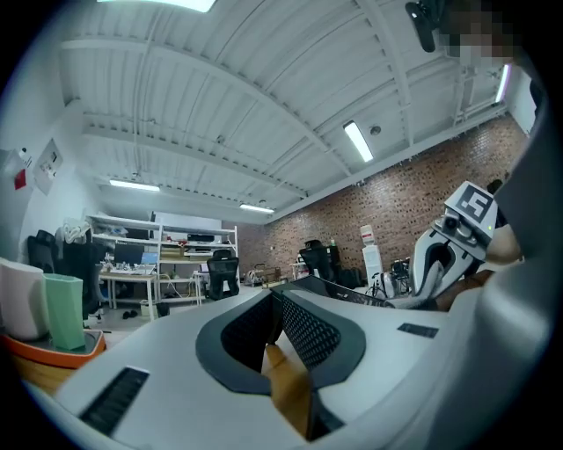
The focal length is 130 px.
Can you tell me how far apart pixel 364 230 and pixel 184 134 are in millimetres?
4499

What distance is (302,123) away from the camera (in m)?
1.904

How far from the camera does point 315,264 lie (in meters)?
2.419

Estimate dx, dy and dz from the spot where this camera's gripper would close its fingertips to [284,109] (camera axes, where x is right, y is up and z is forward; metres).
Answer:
(0.056, 1.784, 1.514)

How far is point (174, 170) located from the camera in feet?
8.437

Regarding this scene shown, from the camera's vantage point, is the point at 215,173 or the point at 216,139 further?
the point at 215,173

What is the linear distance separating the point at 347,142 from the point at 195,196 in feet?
14.144

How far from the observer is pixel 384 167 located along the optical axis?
2.791 meters

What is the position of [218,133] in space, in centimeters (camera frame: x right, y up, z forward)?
(-111.8, 166.0, 200.2)

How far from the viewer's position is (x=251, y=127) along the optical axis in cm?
202.1

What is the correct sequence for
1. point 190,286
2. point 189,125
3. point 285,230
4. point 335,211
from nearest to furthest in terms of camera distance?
1. point 189,125
2. point 190,286
3. point 335,211
4. point 285,230

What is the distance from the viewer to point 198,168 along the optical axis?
2.728m

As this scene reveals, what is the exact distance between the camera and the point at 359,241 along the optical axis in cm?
326.3

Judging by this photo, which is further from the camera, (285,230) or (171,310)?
(285,230)

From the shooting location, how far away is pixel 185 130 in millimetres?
1753

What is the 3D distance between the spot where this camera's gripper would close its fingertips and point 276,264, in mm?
5704

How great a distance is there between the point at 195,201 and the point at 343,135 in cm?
454.4

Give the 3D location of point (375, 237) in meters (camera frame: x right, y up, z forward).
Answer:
(2.427, -0.343, 2.970)

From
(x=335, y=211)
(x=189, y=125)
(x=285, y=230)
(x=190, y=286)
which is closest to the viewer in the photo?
(x=189, y=125)

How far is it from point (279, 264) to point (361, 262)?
10.687ft

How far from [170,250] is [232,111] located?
315.0 cm

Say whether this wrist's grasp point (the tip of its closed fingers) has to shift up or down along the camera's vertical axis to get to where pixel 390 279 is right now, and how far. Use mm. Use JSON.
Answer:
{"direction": "down", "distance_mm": 805}

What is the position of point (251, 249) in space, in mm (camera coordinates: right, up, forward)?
(-1313, -1120, 5837)

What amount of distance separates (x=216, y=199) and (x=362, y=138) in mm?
4231

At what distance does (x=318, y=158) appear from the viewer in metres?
2.942

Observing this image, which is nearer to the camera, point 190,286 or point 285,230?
point 190,286

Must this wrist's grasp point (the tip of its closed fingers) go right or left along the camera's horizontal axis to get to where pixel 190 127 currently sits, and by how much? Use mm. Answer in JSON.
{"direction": "left", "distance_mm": 1560}
